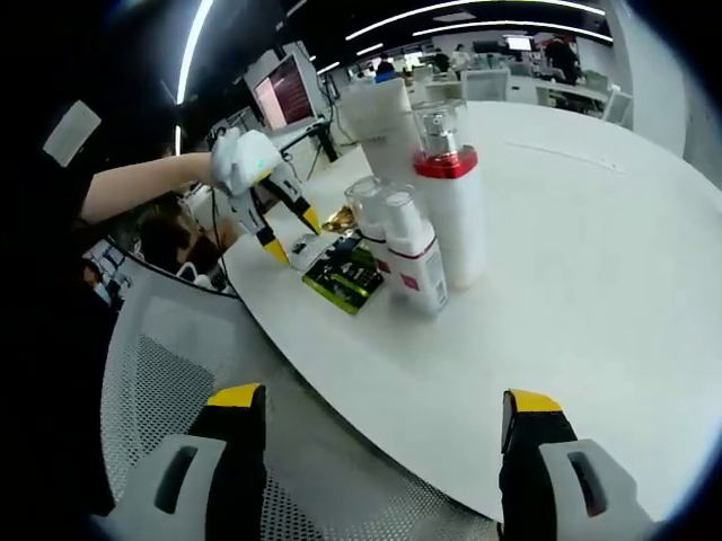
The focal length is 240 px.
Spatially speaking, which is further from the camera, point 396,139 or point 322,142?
point 322,142

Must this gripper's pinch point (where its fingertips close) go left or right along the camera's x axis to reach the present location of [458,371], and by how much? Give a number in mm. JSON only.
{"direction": "right", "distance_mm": 54}

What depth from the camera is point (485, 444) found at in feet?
0.415

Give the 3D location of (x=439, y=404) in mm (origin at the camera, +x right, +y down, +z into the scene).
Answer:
(48, 95, 160)

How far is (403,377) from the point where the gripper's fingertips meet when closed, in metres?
0.063

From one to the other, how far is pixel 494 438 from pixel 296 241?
387 mm

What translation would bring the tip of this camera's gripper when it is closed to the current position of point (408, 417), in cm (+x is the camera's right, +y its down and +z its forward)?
(1.3, 5.1, 3.3)

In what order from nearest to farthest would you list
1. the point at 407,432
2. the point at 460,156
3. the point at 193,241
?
1. the point at 460,156
2. the point at 407,432
3. the point at 193,241

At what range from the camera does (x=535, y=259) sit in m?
0.211

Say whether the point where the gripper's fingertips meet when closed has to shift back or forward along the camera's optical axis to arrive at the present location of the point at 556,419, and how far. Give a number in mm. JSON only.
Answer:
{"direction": "back", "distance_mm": 68}

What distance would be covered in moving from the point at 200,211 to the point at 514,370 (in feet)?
6.168

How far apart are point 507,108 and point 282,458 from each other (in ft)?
3.715

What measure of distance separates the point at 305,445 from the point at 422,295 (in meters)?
0.180

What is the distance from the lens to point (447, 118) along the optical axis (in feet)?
0.383

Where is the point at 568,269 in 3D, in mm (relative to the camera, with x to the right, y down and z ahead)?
(198, -10, 188)

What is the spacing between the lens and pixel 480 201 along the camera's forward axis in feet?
0.508

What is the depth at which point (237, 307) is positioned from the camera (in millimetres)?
325

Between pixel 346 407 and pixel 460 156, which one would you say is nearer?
pixel 460 156

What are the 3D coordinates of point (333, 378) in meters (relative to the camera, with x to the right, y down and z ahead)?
(-0.040, 0.091, 0.204)

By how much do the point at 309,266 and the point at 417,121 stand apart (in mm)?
249

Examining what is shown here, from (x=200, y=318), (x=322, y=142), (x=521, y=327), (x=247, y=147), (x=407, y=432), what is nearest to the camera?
(x=407, y=432)

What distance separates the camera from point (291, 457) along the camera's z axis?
6.71 inches

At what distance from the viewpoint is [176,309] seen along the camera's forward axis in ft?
0.708

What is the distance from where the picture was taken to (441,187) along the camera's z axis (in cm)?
14.2

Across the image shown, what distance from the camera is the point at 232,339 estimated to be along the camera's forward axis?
0.265 meters

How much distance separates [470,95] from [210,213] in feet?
6.850

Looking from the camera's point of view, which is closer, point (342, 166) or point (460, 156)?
point (460, 156)
